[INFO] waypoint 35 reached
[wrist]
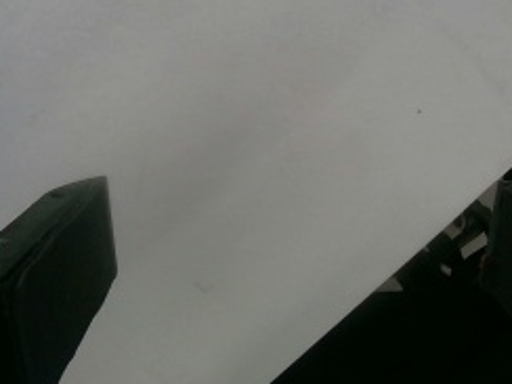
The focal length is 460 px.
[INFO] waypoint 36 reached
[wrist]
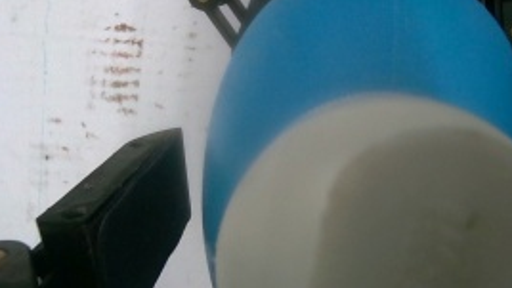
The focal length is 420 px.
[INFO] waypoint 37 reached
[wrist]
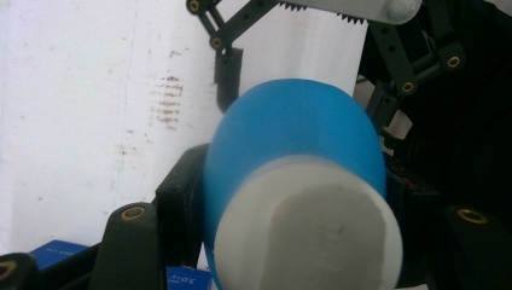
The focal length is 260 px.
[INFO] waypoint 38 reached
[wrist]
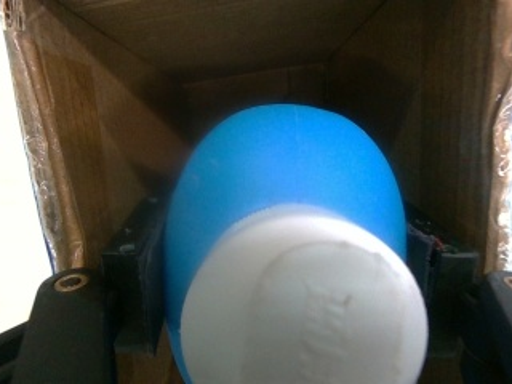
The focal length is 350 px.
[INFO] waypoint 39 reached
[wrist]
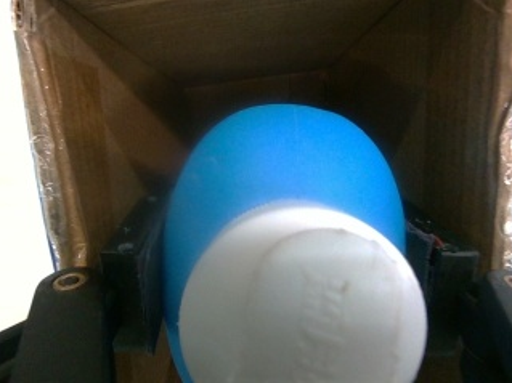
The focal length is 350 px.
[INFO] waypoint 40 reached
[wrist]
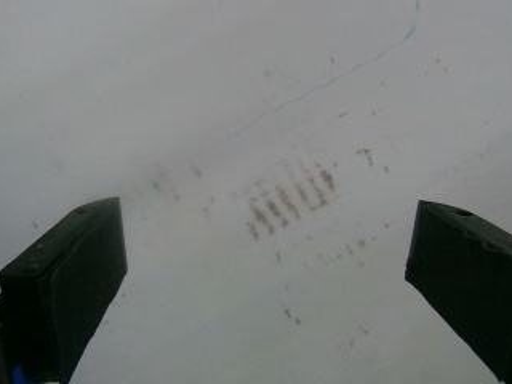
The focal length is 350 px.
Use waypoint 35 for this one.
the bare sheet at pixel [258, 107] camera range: 0.204 metres
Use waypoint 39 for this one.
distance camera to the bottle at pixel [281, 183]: 0.070 metres
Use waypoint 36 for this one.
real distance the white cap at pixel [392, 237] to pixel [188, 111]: 0.307 metres
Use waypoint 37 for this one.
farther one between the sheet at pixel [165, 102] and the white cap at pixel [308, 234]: the sheet
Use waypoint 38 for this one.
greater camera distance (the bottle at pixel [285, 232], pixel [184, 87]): pixel [184, 87]
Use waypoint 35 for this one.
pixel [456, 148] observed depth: 0.220 metres
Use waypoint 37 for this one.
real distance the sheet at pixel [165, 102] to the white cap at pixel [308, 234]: 0.342 metres
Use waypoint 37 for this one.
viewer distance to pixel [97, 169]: 0.375 metres
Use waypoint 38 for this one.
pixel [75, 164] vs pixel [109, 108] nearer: pixel [75, 164]
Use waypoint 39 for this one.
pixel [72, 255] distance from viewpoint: 0.067 metres
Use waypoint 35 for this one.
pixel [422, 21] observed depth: 0.206 metres
